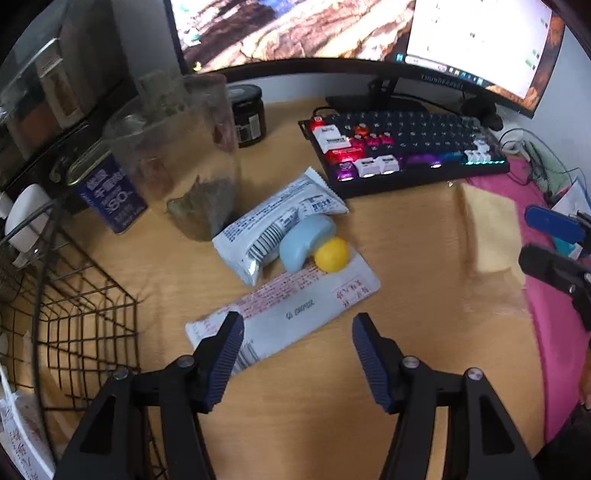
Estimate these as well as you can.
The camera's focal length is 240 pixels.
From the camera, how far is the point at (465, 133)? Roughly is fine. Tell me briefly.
Approximately 25 cm.
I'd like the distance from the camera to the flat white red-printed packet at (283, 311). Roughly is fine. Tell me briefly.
15 cm.
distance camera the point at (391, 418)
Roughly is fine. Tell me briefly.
Looks like 12 cm.
